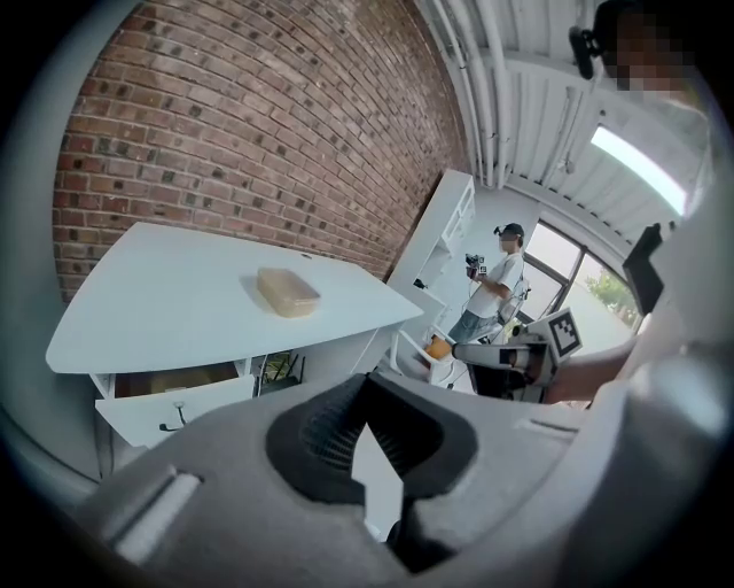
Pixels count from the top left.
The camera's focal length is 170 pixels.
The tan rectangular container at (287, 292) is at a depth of 0.365m.
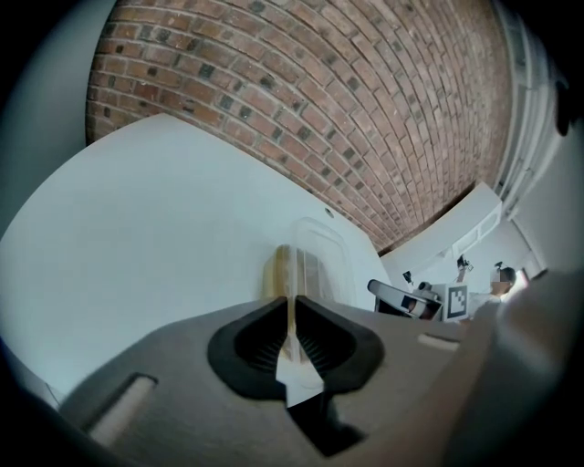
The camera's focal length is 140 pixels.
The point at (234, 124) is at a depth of 0.351m.
